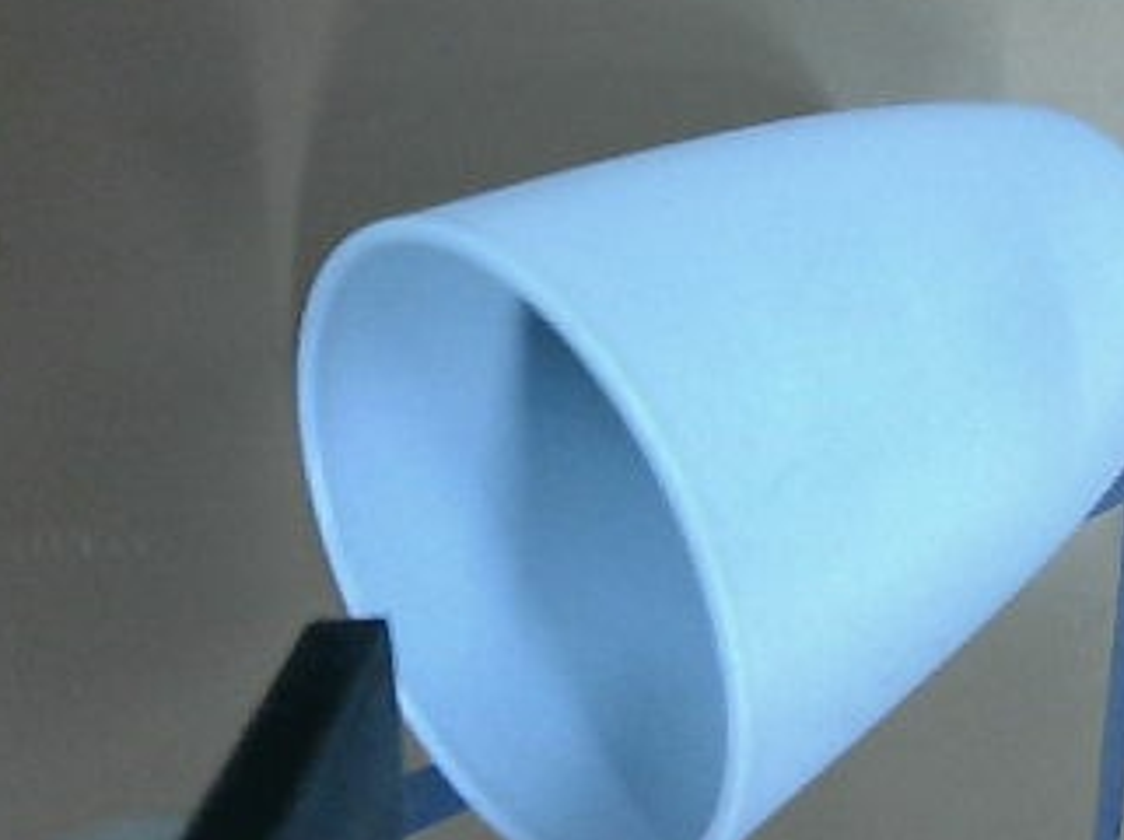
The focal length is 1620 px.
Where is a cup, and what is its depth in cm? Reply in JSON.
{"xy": [695, 432], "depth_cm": 15.3}
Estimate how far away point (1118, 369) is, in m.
0.206
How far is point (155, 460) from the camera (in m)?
0.187
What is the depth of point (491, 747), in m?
0.191
